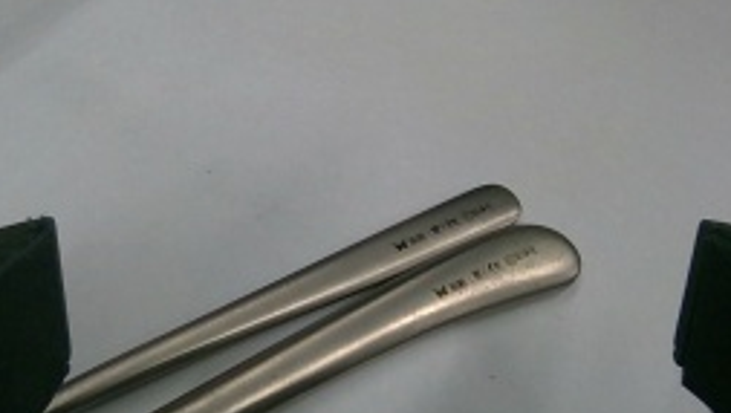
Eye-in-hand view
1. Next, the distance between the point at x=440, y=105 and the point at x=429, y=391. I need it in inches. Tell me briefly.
The distance of the point at x=440, y=105 from the point at x=429, y=391 is about 3.4 in.
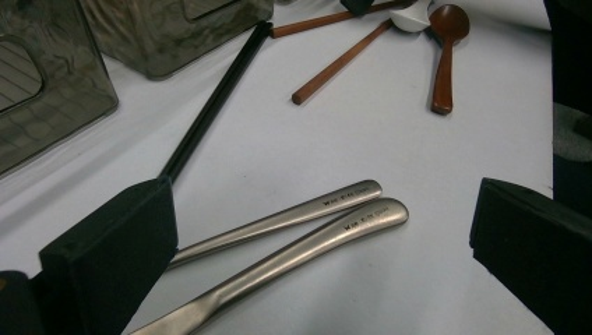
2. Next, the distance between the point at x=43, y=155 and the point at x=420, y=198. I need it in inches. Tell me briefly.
The distance of the point at x=43, y=155 from the point at x=420, y=198 is about 8.4 in.
